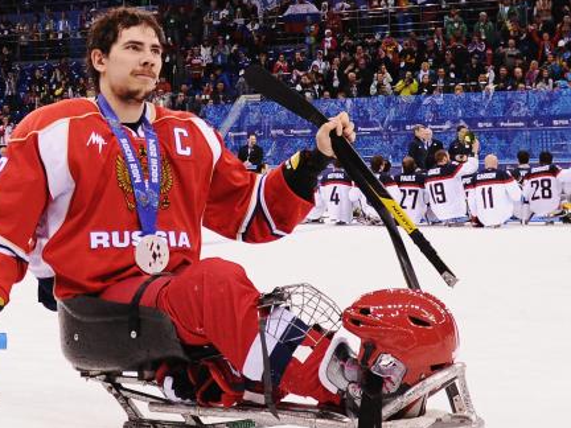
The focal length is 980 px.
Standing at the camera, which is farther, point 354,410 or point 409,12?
point 409,12

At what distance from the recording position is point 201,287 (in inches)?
87.0

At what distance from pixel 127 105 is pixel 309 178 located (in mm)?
522

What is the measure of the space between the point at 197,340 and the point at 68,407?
950 millimetres

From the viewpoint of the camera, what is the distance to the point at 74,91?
2124 cm

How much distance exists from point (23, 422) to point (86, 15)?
22.6 metres

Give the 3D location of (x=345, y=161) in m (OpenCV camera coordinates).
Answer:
(0.15, -0.13, 2.38)

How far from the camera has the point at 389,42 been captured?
18.5m

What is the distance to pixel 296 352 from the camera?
2137mm

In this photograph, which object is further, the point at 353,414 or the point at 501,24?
the point at 501,24

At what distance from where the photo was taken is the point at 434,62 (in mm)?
17481

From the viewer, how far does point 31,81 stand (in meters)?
22.8

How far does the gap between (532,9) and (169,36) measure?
8436 mm

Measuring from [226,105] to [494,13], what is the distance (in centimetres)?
639

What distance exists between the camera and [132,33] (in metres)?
2.58

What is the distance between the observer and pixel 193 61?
2107 centimetres

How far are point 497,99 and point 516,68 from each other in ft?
7.01

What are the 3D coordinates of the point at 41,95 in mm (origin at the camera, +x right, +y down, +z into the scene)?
(-5203, -2539, 21328)

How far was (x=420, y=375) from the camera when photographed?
79.8 inches

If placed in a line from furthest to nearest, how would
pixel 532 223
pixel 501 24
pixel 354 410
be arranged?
pixel 501 24
pixel 532 223
pixel 354 410

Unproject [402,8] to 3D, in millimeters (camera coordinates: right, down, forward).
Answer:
(2378, -4189, 19698)

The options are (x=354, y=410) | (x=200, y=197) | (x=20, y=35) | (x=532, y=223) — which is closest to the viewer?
(x=354, y=410)

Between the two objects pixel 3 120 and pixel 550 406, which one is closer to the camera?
pixel 550 406
